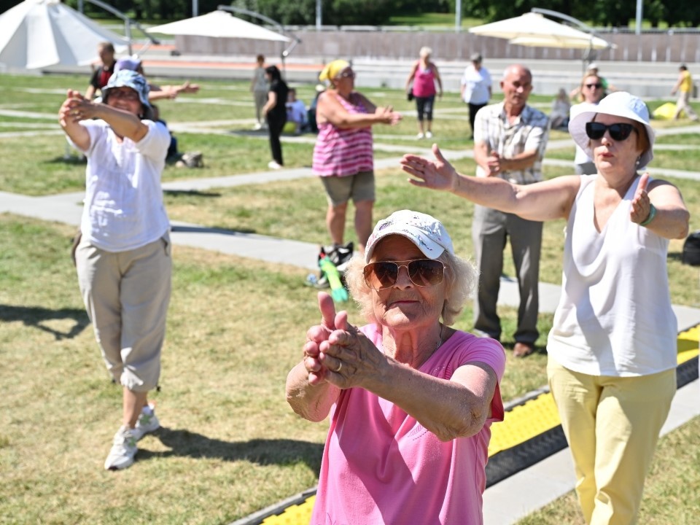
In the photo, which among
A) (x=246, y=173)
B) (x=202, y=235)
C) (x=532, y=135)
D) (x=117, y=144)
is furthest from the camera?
(x=246, y=173)

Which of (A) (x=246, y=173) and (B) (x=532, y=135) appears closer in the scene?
(B) (x=532, y=135)

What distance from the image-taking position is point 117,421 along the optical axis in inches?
226

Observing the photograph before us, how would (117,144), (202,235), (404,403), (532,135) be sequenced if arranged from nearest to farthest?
1. (404,403)
2. (117,144)
3. (532,135)
4. (202,235)

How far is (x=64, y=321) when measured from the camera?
7773 millimetres

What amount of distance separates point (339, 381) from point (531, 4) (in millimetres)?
68669

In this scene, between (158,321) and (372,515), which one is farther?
(158,321)

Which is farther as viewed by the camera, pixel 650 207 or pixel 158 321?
pixel 158 321

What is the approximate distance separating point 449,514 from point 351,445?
31 centimetres

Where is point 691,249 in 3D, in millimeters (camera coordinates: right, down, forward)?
(3543, -132, 9828)

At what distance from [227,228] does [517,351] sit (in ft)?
17.7

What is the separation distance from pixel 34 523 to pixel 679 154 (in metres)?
15.9

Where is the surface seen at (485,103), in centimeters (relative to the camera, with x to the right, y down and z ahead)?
(319, -373, 2220)

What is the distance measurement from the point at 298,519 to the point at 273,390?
1.83 m

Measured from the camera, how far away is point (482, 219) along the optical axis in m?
6.93

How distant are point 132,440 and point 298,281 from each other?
3903 millimetres

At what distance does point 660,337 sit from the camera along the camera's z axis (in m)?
3.74

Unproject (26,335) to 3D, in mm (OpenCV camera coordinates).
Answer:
(-2518, 571, 7379)

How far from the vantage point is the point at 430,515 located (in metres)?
2.45

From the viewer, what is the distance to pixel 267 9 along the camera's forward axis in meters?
73.8

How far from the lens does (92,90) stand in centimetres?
1282

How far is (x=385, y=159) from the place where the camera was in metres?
17.5

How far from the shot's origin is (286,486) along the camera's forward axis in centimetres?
487
